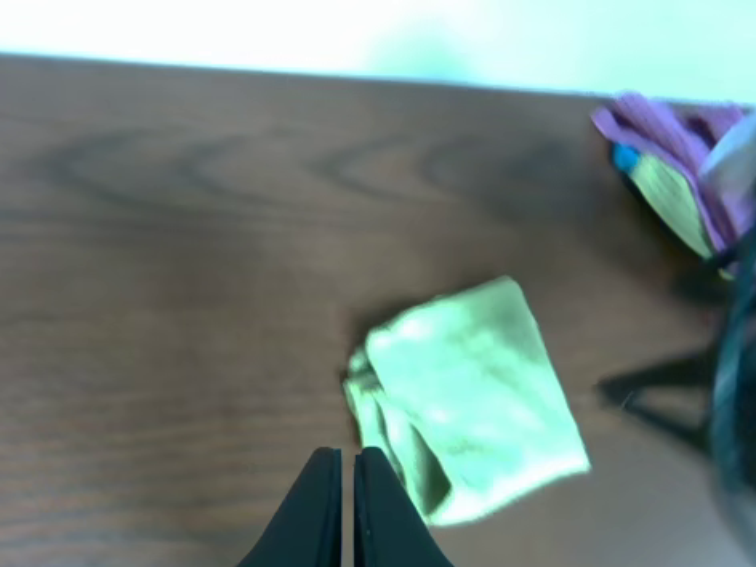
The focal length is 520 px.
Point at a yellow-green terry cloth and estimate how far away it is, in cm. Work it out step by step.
Pixel: (455, 394)
Edges: (418, 306), (498, 507)
Apparent span = sqrt((498 - 418)^2 + (507 - 306)^2) = 216 px
Real span ≈ 13.4 cm
Distance from the camera = focal length * real span / apparent span = 520 * 13.4 / 216 = 32.3 cm
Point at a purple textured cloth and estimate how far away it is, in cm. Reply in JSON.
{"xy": [636, 122], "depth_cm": 54.4}
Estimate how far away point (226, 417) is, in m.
0.316
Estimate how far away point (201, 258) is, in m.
0.354
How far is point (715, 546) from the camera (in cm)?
39.3
